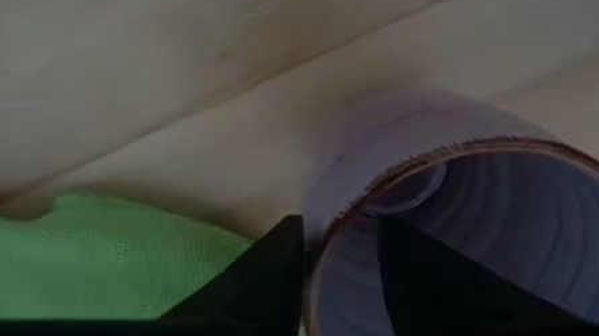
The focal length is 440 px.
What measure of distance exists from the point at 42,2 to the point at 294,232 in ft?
0.503

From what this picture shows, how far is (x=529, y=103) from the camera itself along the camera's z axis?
0.654ft

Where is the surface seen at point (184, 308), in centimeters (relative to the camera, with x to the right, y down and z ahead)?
(-1.7, 2.1, 6.5)

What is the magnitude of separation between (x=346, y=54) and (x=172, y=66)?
7.5cm

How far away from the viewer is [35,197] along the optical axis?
0.208 meters

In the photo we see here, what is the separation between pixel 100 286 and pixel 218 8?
12.3cm

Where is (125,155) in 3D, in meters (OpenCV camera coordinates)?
(-0.080, -0.006, 0.202)

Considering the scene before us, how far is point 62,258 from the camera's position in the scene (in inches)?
7.15

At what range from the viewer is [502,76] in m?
0.194

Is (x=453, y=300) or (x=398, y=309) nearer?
(x=453, y=300)

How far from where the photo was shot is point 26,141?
0.197m

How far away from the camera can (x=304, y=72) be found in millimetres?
190

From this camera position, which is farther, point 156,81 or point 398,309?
point 156,81

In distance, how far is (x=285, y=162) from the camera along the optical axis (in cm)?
20.6

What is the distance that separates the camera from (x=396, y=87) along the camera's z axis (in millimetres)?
194

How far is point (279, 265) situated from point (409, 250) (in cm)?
2.5
